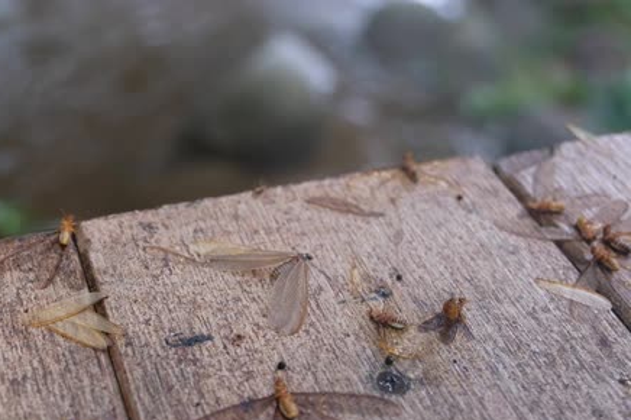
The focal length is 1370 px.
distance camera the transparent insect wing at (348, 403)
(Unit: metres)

approximately 0.298 m

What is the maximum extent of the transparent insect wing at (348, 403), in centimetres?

approximately 2.3 cm

